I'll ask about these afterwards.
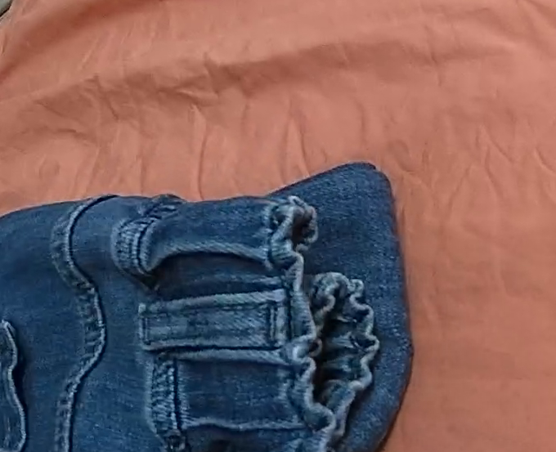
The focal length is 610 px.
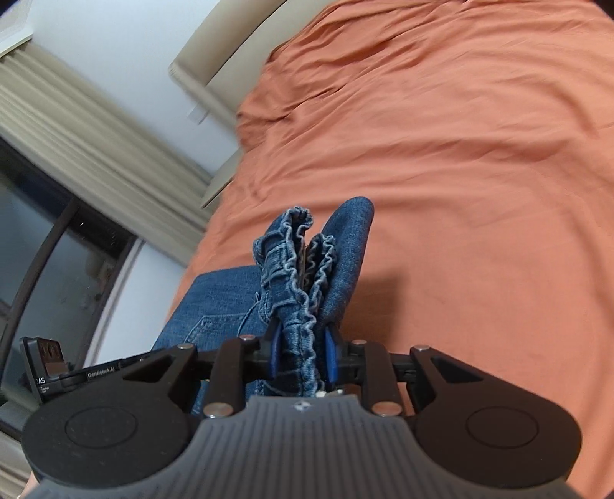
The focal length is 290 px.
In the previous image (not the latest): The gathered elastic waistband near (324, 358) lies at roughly 13.2 cm from the camera.
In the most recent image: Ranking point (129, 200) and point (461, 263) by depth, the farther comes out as point (129, 200).
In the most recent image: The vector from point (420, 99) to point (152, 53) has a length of 143.7 cm.
